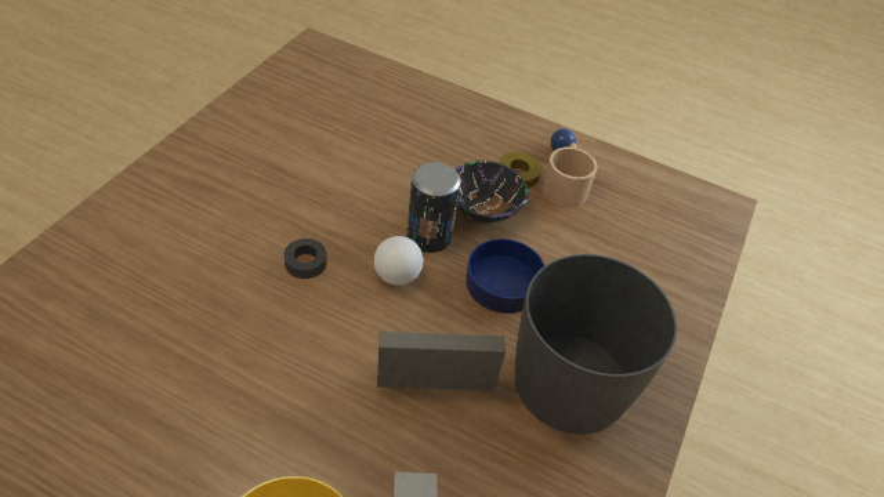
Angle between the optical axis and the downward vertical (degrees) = 42
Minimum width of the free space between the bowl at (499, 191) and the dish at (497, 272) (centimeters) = 3.2
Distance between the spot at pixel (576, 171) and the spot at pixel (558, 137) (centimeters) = 7.0
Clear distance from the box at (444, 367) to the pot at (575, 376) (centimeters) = 1.7
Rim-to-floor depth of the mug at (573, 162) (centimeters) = 5.3
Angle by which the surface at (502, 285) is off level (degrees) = 0
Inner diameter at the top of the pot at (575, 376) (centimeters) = 16.5
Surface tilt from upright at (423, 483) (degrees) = 90
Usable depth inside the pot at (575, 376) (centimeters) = 14.5
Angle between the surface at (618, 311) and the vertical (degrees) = 5
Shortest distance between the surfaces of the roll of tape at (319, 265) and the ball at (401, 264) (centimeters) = 6.7
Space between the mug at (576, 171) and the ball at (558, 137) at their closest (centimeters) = 1.2
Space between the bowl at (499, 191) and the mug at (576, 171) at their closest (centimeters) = 4.7
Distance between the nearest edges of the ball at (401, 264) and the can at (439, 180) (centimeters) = 2.2
